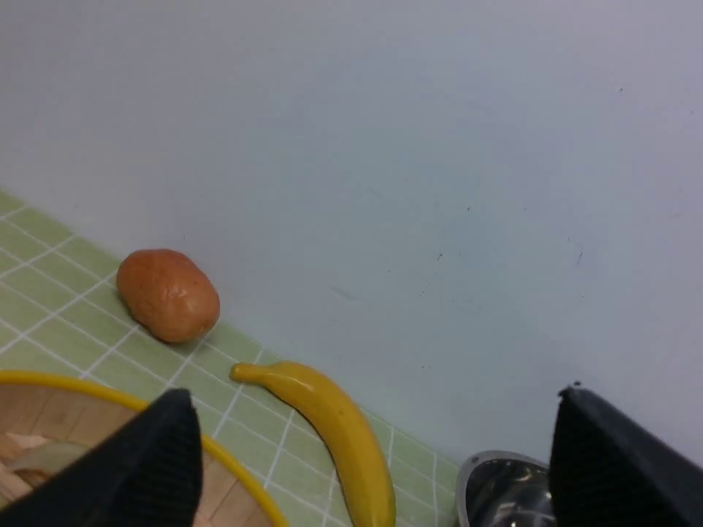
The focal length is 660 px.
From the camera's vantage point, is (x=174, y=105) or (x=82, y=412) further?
(x=174, y=105)

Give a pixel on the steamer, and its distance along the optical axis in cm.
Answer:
(4, 396), 28.8 cm

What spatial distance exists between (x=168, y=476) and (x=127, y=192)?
458mm

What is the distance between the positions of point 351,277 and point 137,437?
435mm

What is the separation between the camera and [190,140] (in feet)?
1.643

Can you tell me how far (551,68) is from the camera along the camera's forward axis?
0.443 m

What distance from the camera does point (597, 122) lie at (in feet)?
1.488

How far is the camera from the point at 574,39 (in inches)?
17.13

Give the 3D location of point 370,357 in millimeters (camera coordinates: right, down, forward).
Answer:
(16, 79, 555)

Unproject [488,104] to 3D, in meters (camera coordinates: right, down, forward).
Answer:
(0.095, -0.110, 0.458)

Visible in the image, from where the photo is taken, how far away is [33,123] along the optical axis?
508 millimetres

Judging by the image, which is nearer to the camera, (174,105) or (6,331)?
(6,331)

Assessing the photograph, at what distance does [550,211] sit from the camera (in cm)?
48.3

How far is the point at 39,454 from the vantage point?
290mm

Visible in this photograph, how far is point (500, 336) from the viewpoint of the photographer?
529 millimetres

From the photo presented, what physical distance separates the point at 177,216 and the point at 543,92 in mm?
289

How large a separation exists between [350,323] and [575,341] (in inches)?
7.14

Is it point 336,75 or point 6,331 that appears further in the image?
point 336,75

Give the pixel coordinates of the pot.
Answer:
[501,487]
